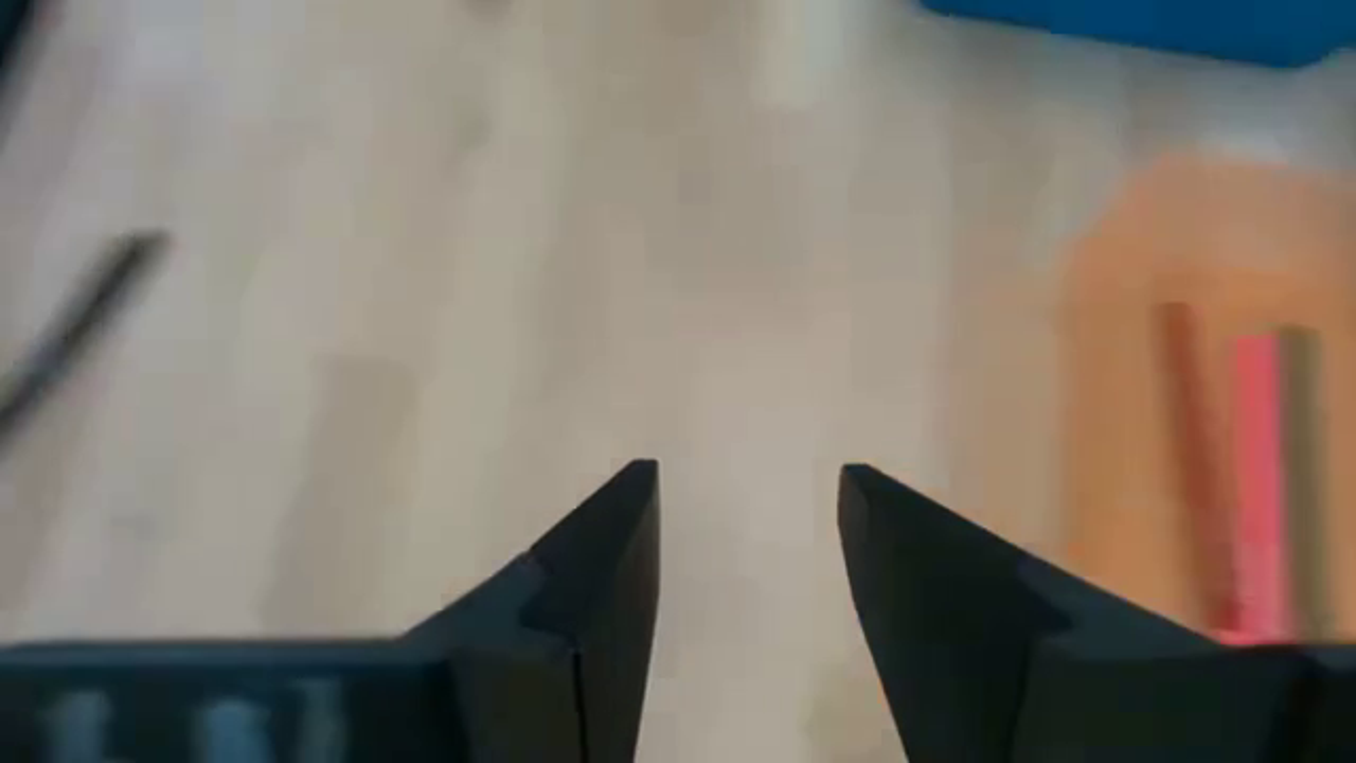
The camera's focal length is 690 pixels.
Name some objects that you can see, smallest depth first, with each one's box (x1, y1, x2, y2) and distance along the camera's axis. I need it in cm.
- pink stick: [1231, 335, 1292, 642], 31.8 cm
- red stick: [1157, 303, 1239, 634], 32.7 cm
- orange tray: [1059, 157, 1356, 636], 36.4 cm

